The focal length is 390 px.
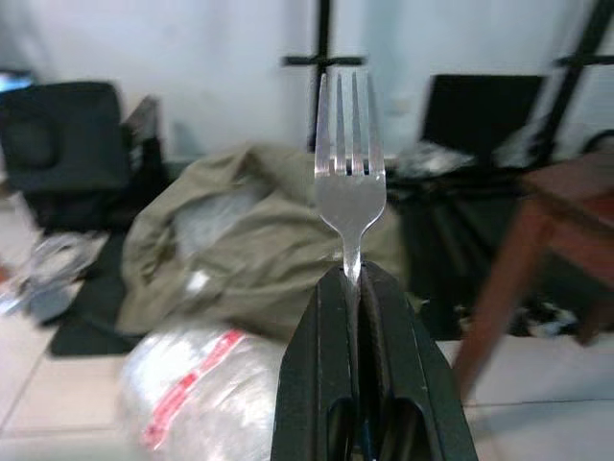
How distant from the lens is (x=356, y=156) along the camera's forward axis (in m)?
0.131

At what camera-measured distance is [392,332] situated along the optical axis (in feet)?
0.251

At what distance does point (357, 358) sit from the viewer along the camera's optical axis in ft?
0.264

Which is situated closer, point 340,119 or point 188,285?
point 340,119

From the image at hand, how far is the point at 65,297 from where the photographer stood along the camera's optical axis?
1.154 metres

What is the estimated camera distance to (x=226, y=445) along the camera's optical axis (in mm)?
638

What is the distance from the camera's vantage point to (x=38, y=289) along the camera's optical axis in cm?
117.5

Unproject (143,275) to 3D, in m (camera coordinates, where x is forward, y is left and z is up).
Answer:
(0.925, 0.395, -0.123)

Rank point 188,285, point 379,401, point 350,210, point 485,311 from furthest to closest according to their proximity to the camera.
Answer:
point 188,285, point 485,311, point 350,210, point 379,401

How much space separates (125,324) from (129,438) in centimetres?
28.2

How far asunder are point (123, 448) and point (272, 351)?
447 mm

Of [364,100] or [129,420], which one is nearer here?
[364,100]

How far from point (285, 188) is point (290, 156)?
8.5cm

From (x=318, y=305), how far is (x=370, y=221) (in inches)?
1.62

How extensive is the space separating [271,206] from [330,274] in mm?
755

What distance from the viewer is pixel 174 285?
2.564 feet

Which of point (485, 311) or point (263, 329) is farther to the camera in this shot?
point (263, 329)

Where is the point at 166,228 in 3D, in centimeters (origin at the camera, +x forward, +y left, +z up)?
(92.5, 33.9, -1.0)

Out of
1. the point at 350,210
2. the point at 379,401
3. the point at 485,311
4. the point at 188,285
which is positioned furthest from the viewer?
the point at 188,285

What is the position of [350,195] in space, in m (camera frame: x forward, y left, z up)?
(0.123, -0.013, 0.009)

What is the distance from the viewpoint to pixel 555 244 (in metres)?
0.460

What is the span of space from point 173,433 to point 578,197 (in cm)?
74.1

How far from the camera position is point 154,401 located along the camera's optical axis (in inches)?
29.89
